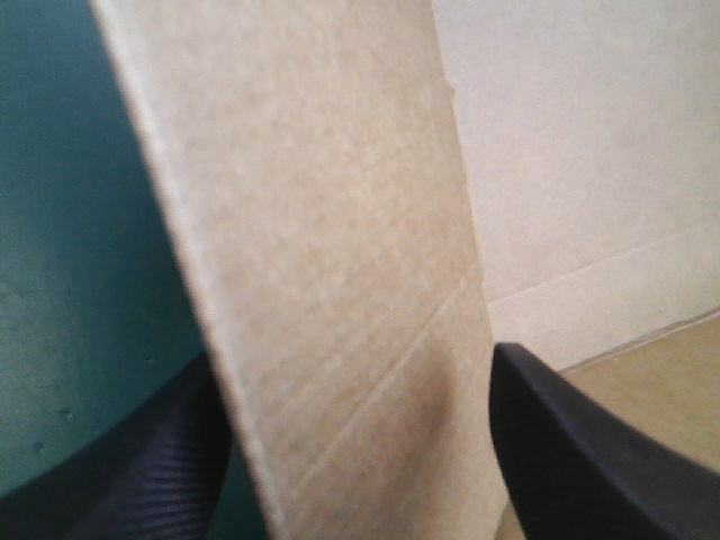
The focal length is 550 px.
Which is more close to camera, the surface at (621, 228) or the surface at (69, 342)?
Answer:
the surface at (69, 342)
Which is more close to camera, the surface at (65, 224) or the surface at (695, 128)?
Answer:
the surface at (65, 224)
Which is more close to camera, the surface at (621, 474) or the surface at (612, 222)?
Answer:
the surface at (621, 474)
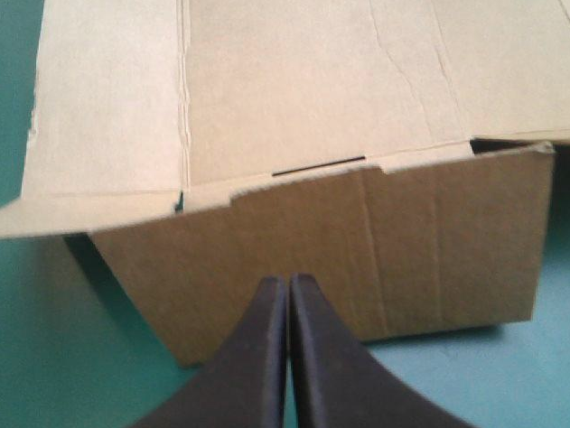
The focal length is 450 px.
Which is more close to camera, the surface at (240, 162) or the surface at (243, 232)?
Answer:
the surface at (243, 232)
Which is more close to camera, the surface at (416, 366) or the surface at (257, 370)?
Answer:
the surface at (257, 370)
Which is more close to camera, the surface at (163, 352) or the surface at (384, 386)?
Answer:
the surface at (384, 386)
